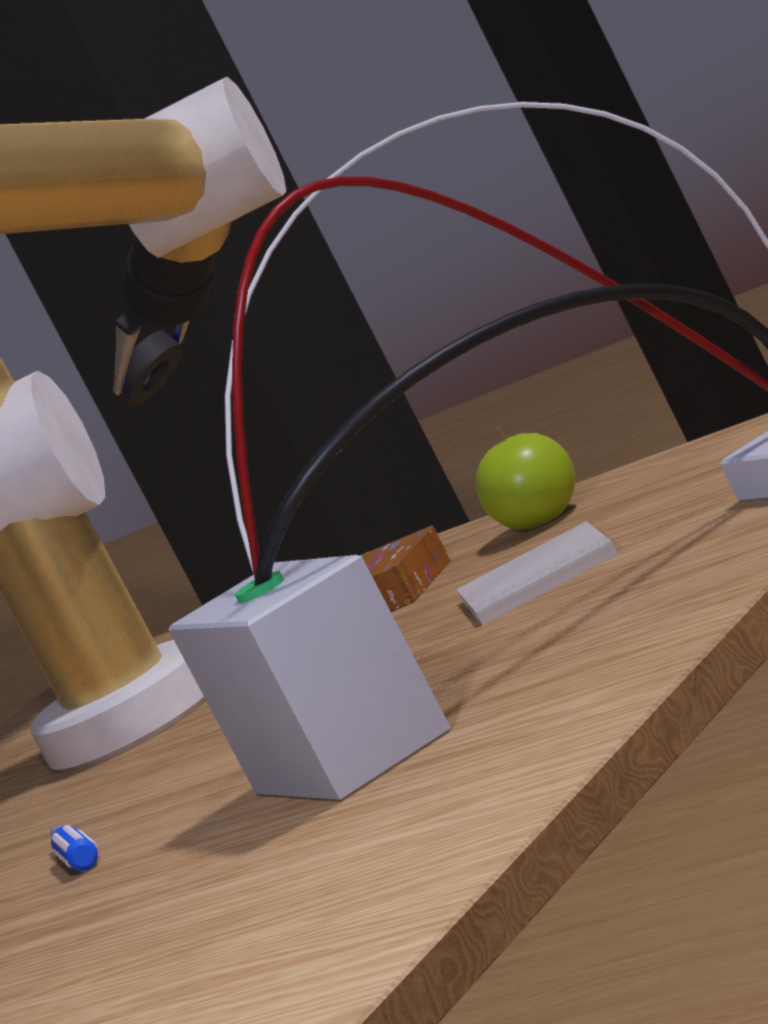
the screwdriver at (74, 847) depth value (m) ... 1.95
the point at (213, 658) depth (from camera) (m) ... 1.87
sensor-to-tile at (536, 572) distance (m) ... 2.08
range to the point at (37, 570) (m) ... 2.23
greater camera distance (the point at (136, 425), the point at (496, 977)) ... point at (136, 425)
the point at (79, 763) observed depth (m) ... 2.24
